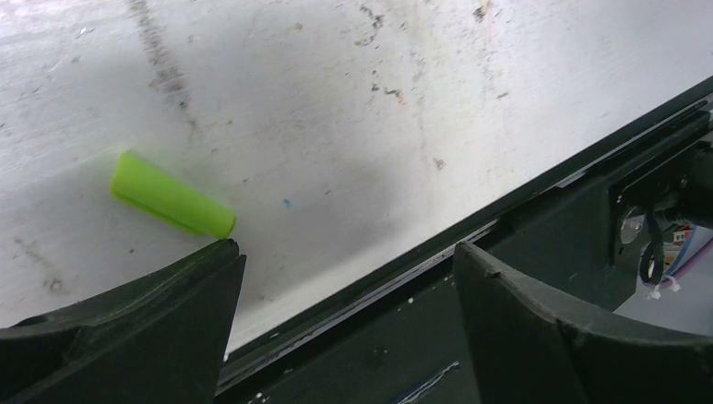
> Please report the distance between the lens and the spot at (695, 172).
Close to 30.2cm.
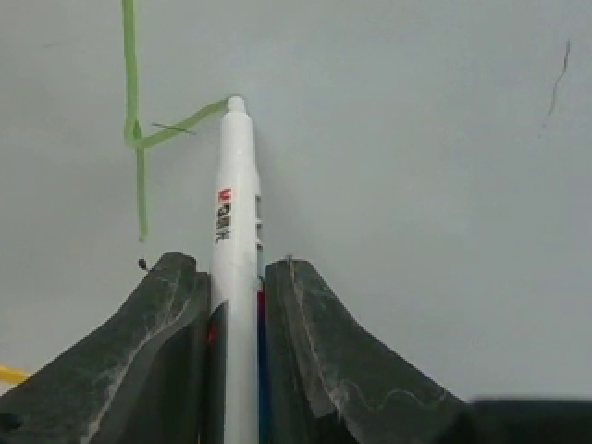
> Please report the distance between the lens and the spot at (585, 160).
Close to 19.5cm.
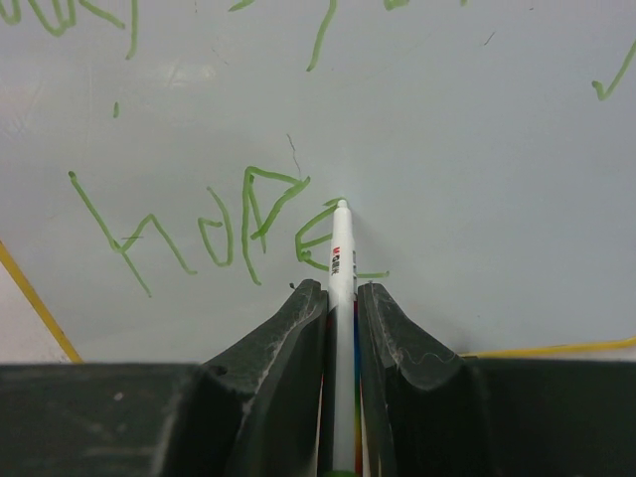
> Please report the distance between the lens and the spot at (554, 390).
Close to 3.0cm.
